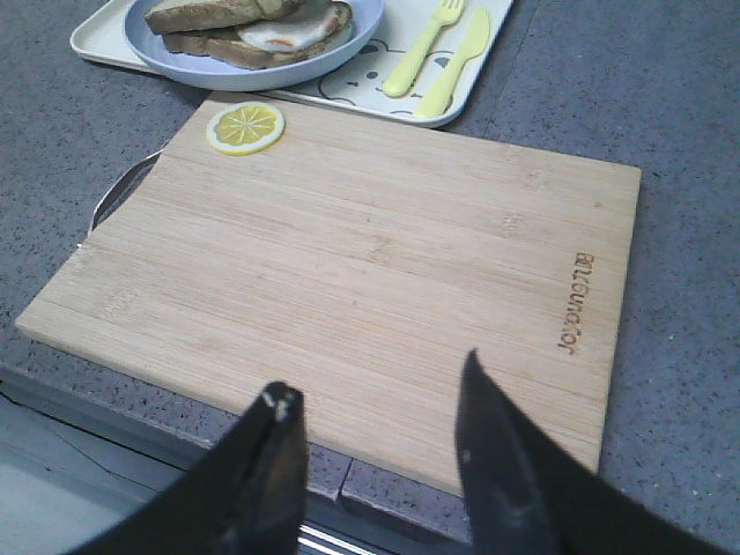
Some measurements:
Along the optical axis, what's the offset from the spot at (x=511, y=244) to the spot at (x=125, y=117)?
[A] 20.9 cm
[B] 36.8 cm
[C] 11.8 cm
[C]

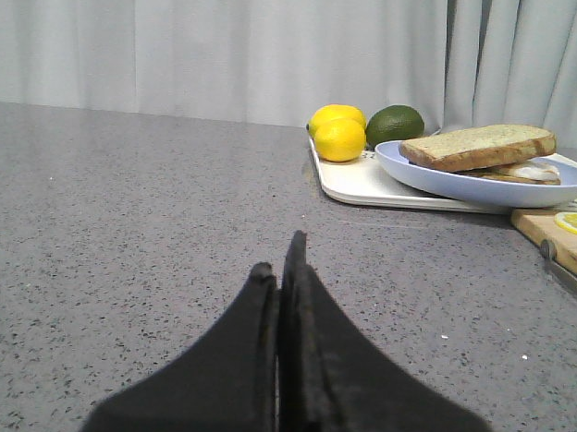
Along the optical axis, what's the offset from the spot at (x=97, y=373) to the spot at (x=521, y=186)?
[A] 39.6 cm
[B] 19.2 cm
[B]

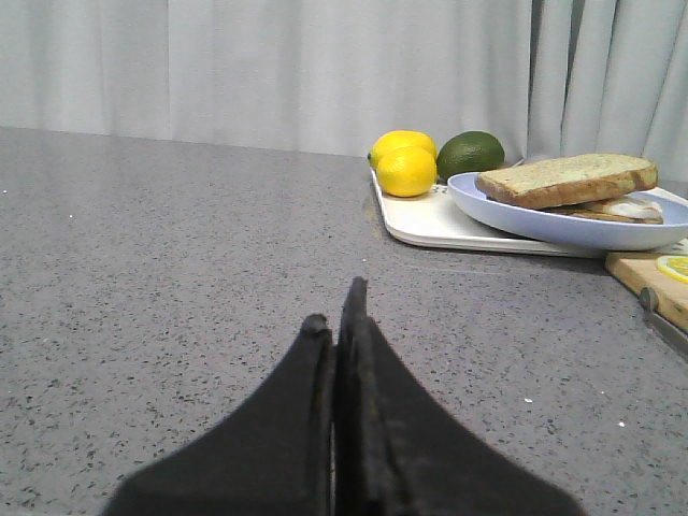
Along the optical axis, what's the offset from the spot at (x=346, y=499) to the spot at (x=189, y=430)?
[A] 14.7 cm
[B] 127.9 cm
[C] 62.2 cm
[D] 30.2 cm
[A]

